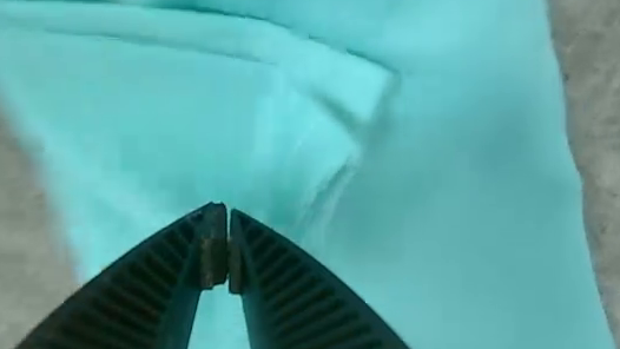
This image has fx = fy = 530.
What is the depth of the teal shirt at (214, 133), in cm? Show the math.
Actual size ≈ 14.9 cm
Endpoints: (17, 133), (566, 133)
Size in the image = 566 - 17 = 549 px
Depth = focal length · actual size / size in the image = 530 · 14.9 / 549 = 14.4 cm
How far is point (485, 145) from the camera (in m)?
0.139
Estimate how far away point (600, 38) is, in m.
0.135
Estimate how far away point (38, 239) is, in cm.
16.1
